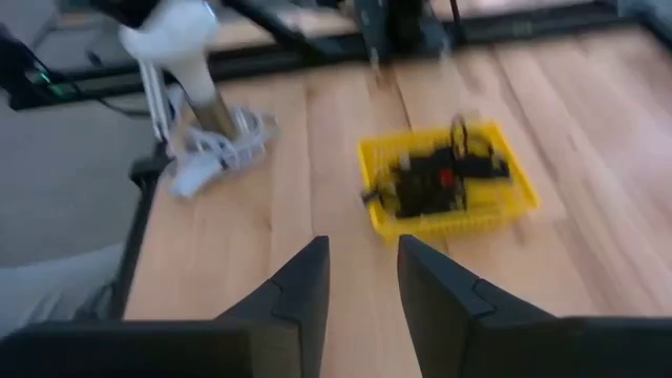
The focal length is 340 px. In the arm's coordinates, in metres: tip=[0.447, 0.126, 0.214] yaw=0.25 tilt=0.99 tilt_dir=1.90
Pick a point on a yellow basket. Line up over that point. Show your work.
Yellow basket: pixel (486, 210)
Where the gripper would land: (376, 365)
Gap right in the image ≈ 0.107 m
Gap up in the image ≈ 0.116 m
Image right, in the arm's axes = (cos(yaw), sin(yaw)) = (cos(0.25), sin(0.25)) = (0.969, 0.247)
Image up, in the arm's axes = (-sin(yaw), cos(yaw)) = (-0.247, 0.969)
Move = gap right × image right + gap up × image up = 0.107 × (0.969, 0.247) + 0.116 × (-0.247, 0.969) = (0.075, 0.139) m
Target = tip + move = (0.447, 0.126) + (0.075, 0.139) = (0.522, 0.265) m
Length of the move = √(0.075² + 0.139²) = 0.158 m
Lined up before the move (within 0.02 m)? 0.158 ≥ 0.02, so no
